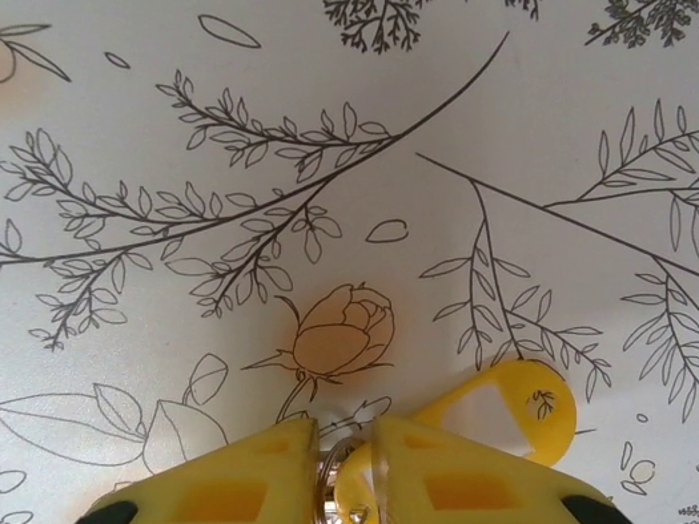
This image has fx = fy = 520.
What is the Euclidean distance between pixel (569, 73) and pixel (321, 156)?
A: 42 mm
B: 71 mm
A
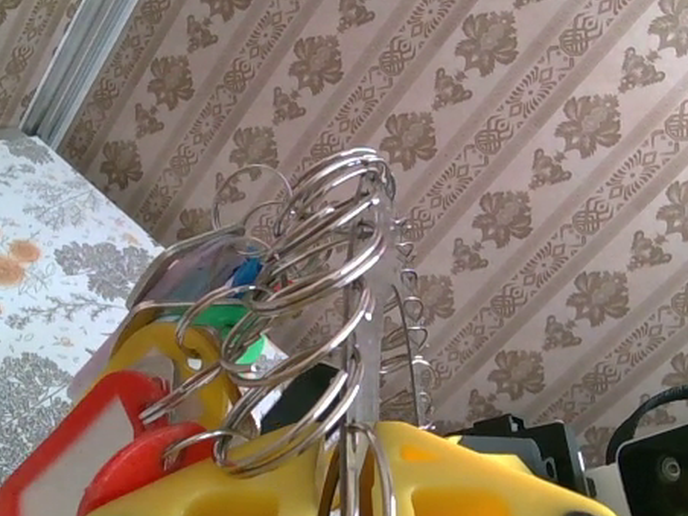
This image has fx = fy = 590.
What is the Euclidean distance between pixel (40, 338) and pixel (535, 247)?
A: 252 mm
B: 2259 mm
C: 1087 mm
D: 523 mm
D
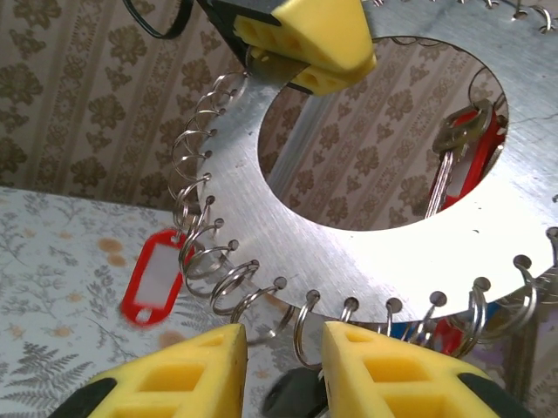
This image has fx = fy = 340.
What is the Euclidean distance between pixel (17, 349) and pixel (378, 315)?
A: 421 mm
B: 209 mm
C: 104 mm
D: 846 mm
A
